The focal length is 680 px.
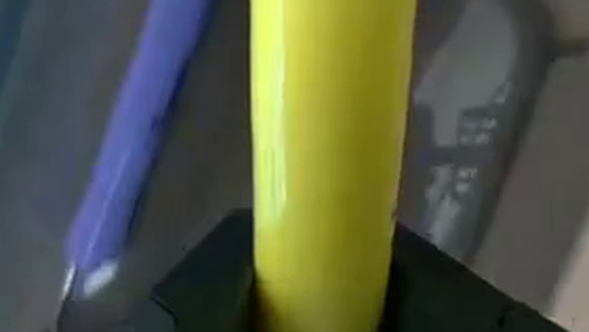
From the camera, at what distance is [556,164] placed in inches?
8.10

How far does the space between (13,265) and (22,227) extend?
0.044ft

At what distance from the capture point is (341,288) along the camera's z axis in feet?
0.258

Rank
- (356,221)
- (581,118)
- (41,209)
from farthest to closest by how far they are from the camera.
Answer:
(41,209)
(581,118)
(356,221)

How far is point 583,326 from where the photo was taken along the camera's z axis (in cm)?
21.0

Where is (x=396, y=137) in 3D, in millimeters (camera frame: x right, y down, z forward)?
(11, -3, 74)

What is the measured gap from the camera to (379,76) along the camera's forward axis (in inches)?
2.71

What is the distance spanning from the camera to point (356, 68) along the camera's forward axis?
0.221ft

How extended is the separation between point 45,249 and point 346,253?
174 millimetres

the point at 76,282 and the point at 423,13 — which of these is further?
the point at 76,282

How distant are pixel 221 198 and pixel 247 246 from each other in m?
0.129

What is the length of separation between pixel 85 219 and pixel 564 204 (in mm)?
144

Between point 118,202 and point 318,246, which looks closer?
point 318,246

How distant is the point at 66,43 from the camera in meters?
0.217

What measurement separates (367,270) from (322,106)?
0.021 meters

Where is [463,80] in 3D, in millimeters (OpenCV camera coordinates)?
(50, -26, 206)

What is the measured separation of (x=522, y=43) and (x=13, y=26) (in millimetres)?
161

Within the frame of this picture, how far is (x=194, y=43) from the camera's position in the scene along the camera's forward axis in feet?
0.688

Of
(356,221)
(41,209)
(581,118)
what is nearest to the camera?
(356,221)

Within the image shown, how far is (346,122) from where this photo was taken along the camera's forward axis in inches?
2.74

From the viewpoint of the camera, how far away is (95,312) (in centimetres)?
22.6

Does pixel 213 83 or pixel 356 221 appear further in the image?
pixel 213 83

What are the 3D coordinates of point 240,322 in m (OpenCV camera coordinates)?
(-0.006, 0.017, 0.073)
